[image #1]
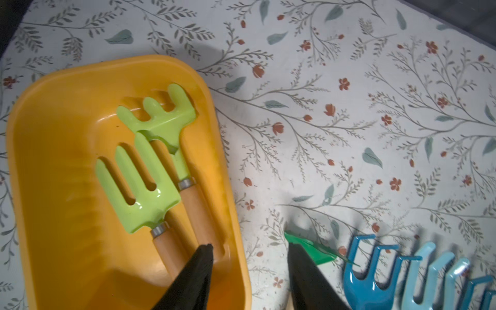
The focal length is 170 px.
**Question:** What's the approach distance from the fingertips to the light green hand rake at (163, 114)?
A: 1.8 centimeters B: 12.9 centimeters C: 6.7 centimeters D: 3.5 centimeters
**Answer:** B

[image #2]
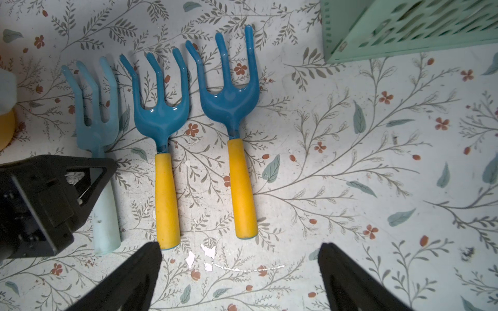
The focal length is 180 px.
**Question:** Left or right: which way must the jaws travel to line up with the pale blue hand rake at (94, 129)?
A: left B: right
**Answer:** A

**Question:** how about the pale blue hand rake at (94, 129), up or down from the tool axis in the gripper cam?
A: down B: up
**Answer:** B

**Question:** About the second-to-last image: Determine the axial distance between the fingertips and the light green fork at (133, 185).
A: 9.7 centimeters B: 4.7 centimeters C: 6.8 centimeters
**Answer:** A

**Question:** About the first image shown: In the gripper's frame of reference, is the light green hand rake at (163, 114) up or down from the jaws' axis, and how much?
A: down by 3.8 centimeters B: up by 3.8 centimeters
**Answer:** B

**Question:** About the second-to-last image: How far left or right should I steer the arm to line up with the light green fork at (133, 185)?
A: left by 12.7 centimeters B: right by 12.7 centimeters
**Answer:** A

